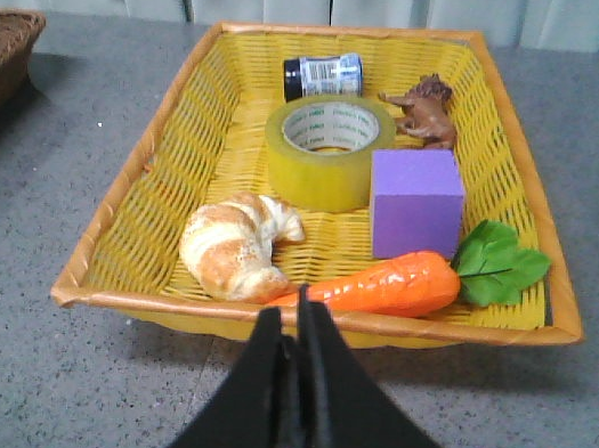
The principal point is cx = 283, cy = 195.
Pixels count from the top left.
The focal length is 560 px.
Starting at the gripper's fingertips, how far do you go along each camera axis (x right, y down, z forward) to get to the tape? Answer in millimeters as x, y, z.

(32, -86, 403)

